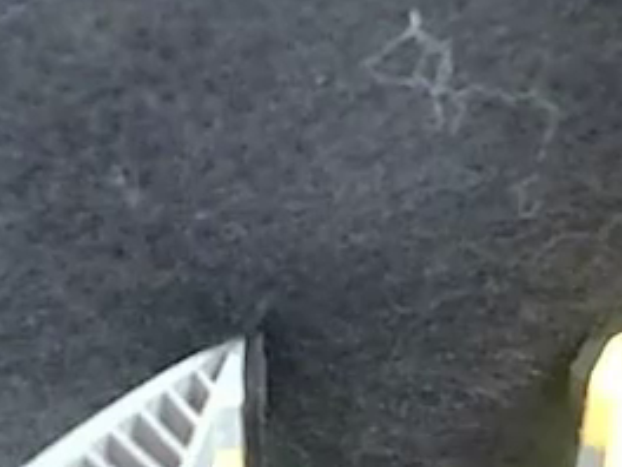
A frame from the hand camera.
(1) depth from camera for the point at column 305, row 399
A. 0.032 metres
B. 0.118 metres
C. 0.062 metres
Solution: B. 0.118 metres
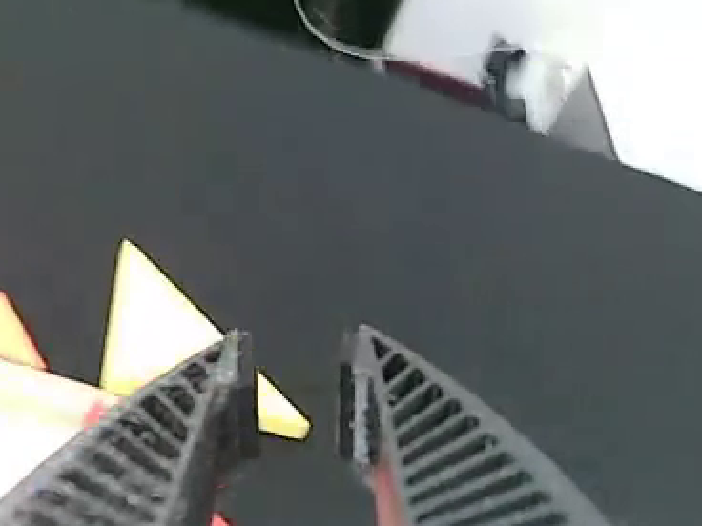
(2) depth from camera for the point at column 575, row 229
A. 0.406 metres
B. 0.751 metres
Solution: A. 0.406 metres
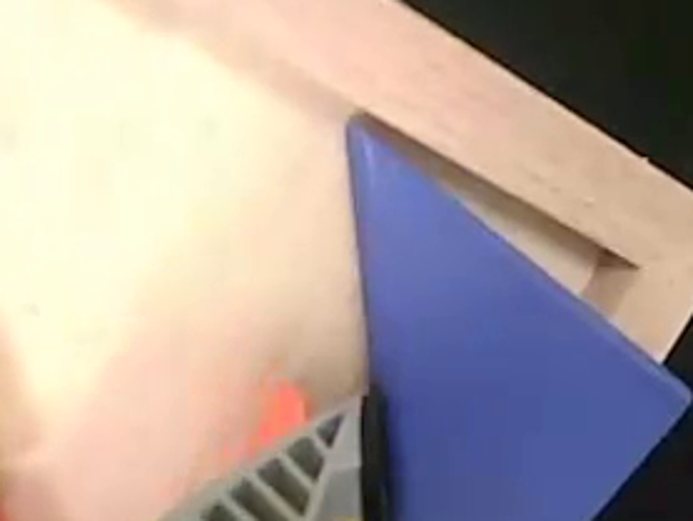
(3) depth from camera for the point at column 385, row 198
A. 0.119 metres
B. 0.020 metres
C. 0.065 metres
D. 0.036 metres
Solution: A. 0.119 metres
